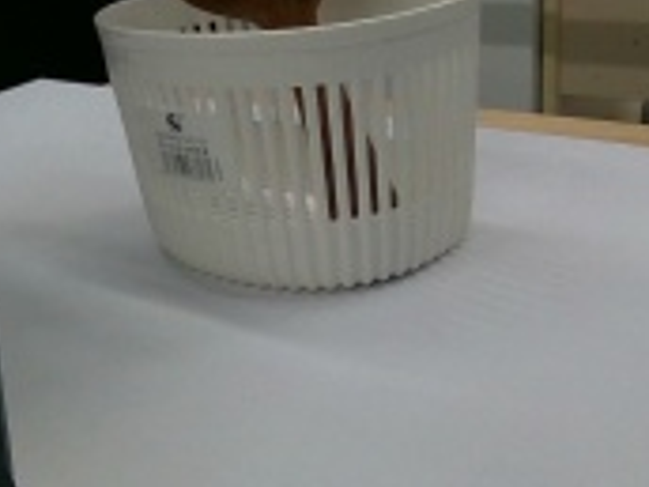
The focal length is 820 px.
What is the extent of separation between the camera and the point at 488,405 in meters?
0.246

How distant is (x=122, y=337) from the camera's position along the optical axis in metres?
0.304

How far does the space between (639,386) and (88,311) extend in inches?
8.10

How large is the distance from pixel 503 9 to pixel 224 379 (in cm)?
137.6

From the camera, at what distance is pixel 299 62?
0.902 feet

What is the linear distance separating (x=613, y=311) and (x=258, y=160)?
0.136 meters

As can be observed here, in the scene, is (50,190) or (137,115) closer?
(137,115)

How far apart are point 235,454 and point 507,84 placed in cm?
142.7

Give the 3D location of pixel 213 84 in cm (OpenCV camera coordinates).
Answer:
(-3.8, -5.4, 28.4)

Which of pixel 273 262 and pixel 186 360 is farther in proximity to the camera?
pixel 273 262

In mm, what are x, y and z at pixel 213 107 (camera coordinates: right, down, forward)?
(-39, -47, 288)

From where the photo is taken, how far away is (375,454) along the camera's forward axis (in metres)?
0.231

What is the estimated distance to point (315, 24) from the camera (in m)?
0.338

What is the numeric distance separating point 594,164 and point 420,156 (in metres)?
0.149

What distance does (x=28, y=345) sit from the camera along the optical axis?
30.6 centimetres

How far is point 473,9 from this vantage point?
0.304 metres

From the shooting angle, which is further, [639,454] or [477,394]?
[477,394]

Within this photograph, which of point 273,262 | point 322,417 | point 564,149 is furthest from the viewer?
point 564,149

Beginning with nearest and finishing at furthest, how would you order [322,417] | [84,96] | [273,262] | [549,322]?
1. [322,417]
2. [549,322]
3. [273,262]
4. [84,96]

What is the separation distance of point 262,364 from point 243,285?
6.0cm

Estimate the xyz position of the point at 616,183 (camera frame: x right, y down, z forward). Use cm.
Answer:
(13.9, -2.8, 39.3)

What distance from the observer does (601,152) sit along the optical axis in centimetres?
42.9

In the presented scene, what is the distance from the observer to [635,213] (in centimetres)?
36.0
